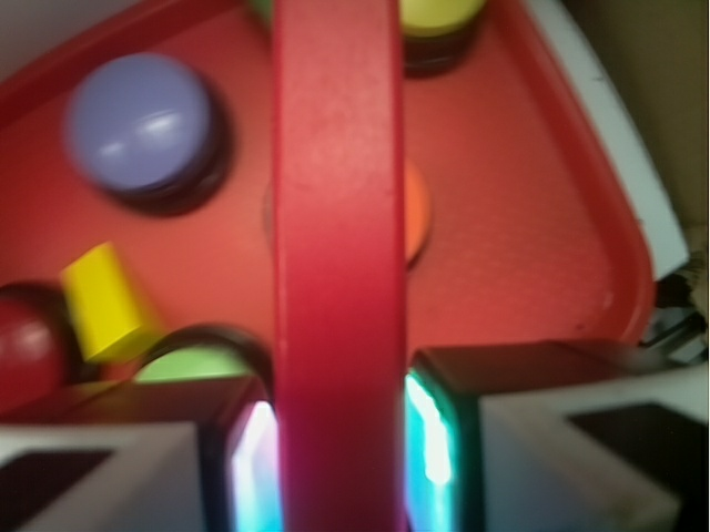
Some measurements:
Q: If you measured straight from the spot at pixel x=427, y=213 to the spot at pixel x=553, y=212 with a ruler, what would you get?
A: 9.2 centimetres
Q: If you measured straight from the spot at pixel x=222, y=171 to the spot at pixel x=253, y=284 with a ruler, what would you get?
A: 6.5 centimetres
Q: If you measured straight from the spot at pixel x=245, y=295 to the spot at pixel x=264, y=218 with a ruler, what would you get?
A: 4.4 centimetres
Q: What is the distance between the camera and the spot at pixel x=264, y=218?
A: 20.5 centimetres
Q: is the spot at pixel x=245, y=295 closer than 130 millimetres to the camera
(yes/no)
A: no
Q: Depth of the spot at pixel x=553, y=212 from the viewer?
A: 21.1 centimetres
